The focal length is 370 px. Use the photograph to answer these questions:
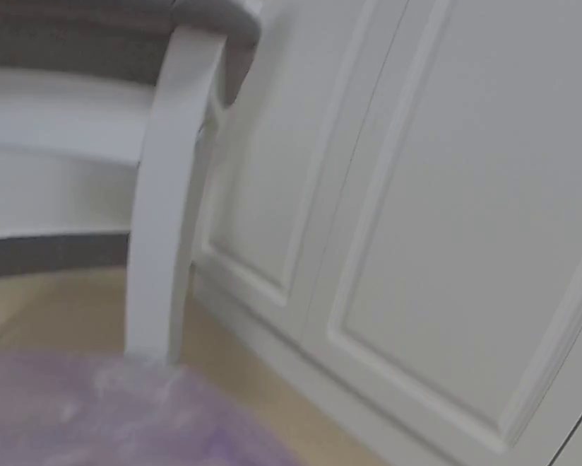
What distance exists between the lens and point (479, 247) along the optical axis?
1.191ft

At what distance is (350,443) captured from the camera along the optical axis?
477mm

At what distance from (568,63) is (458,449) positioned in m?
0.46

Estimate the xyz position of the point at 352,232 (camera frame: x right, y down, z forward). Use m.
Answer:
(0.083, -0.002, 0.502)

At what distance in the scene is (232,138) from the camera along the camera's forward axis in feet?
2.46

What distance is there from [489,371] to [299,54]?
564 millimetres

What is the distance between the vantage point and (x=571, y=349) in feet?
0.89

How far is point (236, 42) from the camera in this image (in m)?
0.19

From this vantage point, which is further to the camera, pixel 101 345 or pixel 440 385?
pixel 101 345

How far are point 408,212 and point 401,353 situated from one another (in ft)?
0.58

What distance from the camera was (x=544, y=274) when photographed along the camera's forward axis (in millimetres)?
305

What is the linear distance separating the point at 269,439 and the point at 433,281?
1.027 feet

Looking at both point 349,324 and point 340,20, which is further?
point 340,20

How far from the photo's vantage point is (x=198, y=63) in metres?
0.19

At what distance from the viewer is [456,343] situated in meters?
0.37

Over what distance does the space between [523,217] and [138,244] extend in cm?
33.9

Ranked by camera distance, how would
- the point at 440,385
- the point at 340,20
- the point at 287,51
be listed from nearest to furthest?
the point at 440,385 → the point at 340,20 → the point at 287,51

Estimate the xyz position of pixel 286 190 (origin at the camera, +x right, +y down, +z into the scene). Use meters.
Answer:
(-0.008, -0.068, 0.613)

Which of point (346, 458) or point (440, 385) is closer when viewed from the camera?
point (440, 385)

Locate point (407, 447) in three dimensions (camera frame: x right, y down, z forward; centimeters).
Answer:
(14.7, 28.5, 41.5)

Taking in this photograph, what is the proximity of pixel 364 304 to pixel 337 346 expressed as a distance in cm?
8.0

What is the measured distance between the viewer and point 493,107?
0.37 meters

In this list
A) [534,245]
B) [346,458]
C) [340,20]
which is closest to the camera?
[534,245]
